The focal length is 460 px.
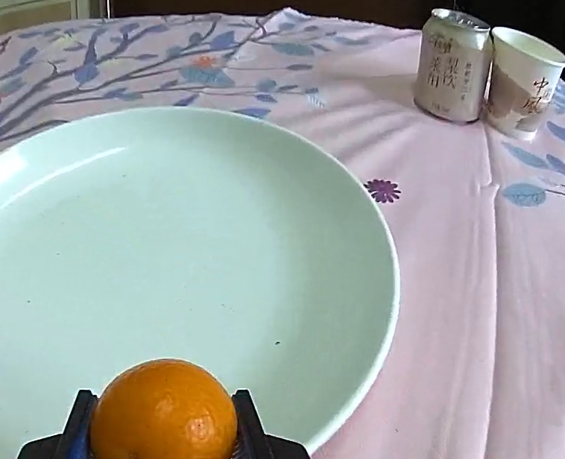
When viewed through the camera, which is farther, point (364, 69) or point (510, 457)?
point (364, 69)

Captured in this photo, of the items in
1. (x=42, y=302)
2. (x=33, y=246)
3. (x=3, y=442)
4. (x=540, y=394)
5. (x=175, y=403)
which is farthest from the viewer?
(x=33, y=246)

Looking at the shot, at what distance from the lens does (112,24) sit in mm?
561

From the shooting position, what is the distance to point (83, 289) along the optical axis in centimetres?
21.7

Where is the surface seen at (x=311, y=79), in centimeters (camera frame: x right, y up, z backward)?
(3.3, 14.3, -42.6)

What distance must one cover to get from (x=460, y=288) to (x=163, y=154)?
0.197 metres

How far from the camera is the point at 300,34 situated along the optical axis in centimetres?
52.2

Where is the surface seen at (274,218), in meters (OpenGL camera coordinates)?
(-0.004, 0.006, -0.259)

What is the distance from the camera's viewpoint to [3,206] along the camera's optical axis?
0.811 feet

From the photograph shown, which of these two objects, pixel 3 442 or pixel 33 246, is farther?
pixel 33 246

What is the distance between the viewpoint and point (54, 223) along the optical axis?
25.0 centimetres

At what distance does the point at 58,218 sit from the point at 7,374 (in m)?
0.109

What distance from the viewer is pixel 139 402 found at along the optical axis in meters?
0.090

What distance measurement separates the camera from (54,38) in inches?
21.05

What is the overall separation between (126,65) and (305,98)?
205mm

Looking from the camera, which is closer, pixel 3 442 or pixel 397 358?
pixel 3 442

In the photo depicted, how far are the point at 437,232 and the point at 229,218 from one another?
0.418 feet

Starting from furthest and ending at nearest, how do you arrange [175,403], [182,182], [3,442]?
[182,182]
[3,442]
[175,403]

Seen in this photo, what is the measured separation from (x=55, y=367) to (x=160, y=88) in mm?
303

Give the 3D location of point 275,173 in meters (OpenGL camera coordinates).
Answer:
(-0.004, 0.033, -0.273)

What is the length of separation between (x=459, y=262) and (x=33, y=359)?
23.3 centimetres

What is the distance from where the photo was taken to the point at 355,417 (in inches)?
7.14

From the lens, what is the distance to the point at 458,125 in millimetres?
386
